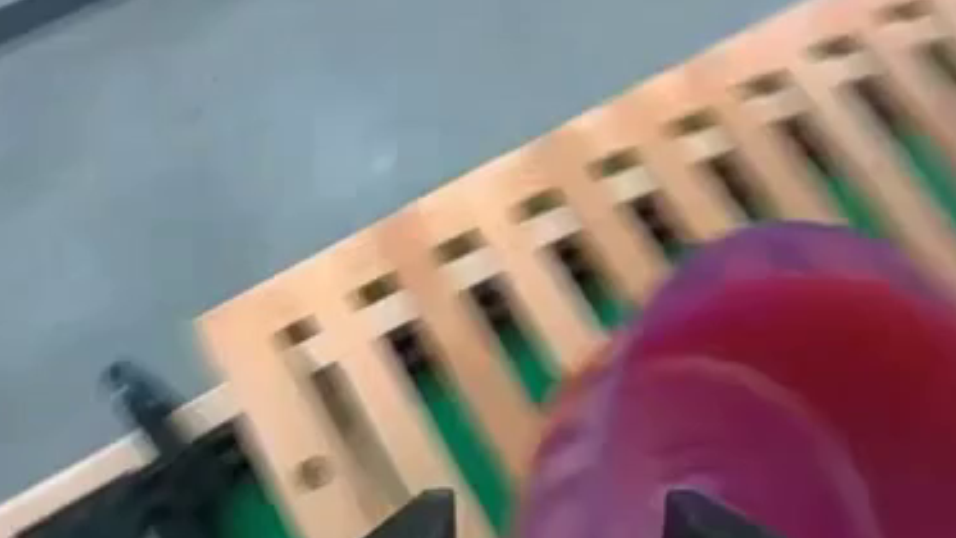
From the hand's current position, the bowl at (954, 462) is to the right.
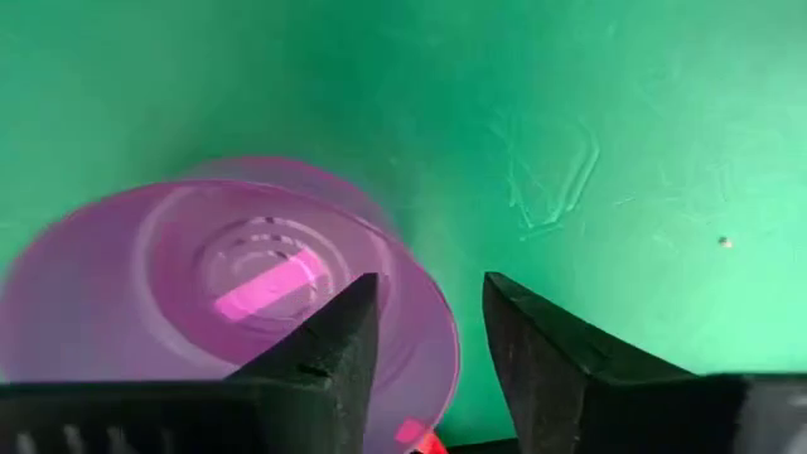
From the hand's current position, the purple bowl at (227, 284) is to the left.
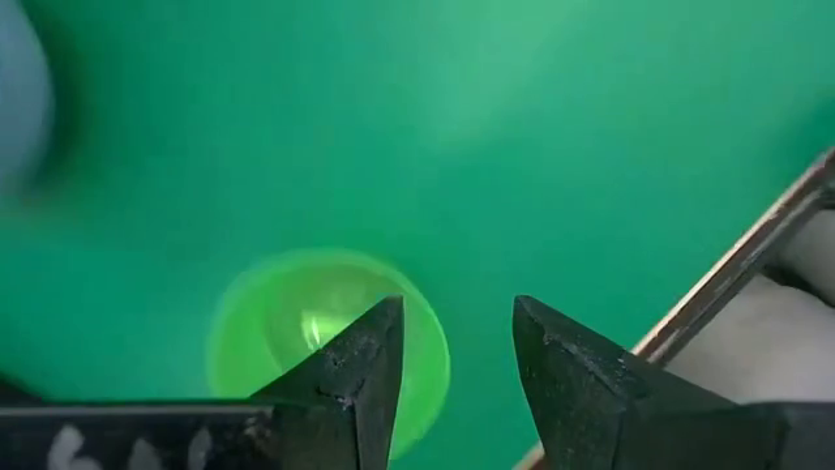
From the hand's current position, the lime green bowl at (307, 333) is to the left.
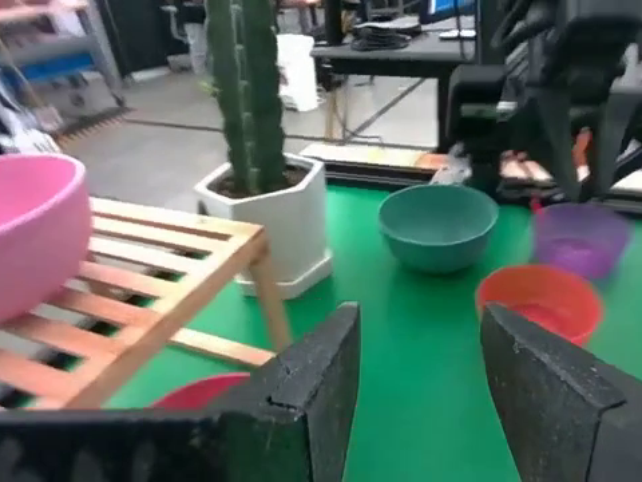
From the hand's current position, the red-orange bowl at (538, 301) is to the right.
